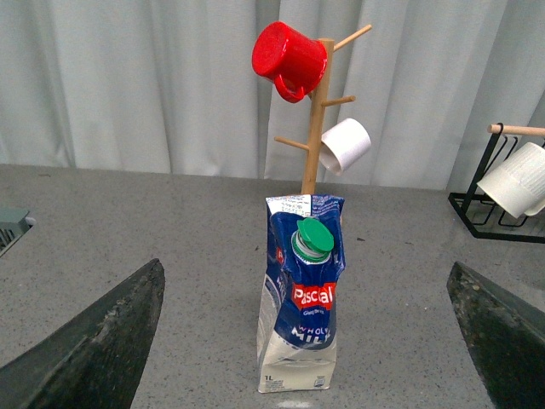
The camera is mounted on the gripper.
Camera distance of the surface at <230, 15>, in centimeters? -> 54.9cm
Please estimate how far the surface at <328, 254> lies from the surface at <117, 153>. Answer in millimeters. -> 588mm
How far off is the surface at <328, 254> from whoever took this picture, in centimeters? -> 25.1cm
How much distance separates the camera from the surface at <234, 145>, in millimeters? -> 676mm
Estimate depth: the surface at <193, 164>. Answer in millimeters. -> 711mm
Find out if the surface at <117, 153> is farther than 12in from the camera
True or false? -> True
